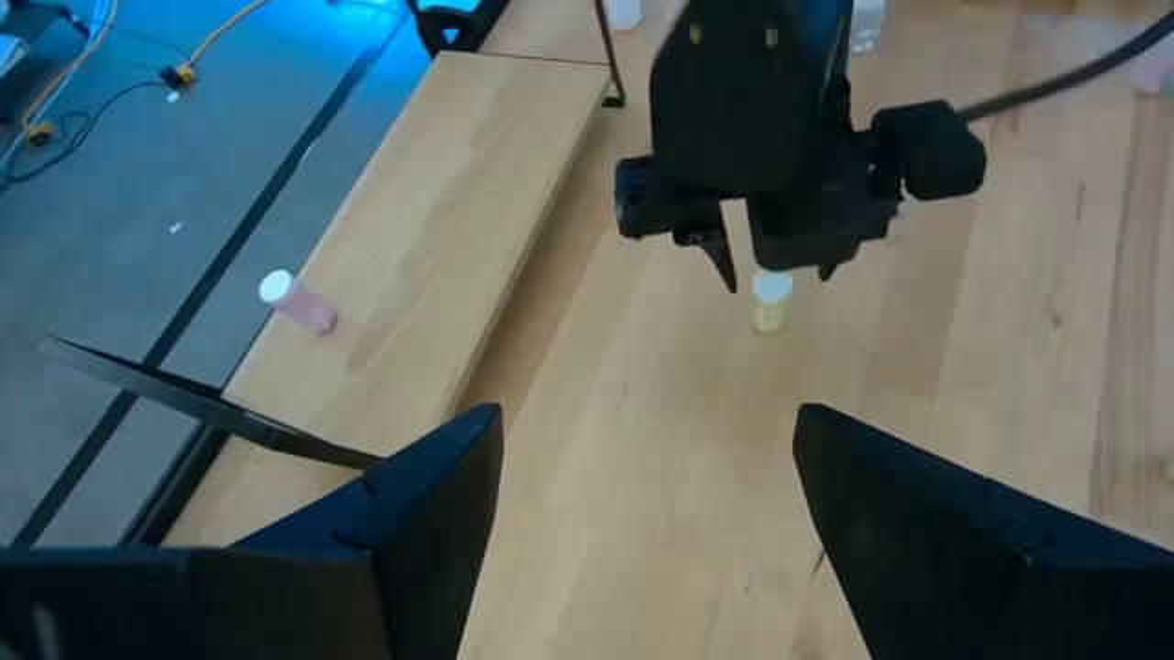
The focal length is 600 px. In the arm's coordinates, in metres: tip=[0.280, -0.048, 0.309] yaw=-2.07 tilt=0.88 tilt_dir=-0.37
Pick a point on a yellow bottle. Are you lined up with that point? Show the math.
Yellow bottle: at (775, 301)
Spot straight below the gripper: (683, 607)
Offset right in the picture ≈ 0.078 m
Offset up in the picture ≈ 0.186 m
Picture right, in the arm's axes = (cos(yaw), sin(yaw)) = (cos(-2.07), sin(-2.07)) = (-0.479, -0.878)
Picture up, in the arm's axes = (-sin(yaw), cos(yaw)) = (0.878, -0.479)
Move = offset right · picture right + offset up · picture up = 0.078 · (-0.479, -0.878) + 0.186 · (0.878, -0.479) = (0.126, -0.158) m
Target = tip + move = (0.280, -0.048) + (0.126, -0.158) = (0.406, -0.206) m
Length of the move = √(0.126² + (-0.158)²) = 0.202 m
Lined up (within 0.02 m)? 0.202 ≥ 0.02, so no
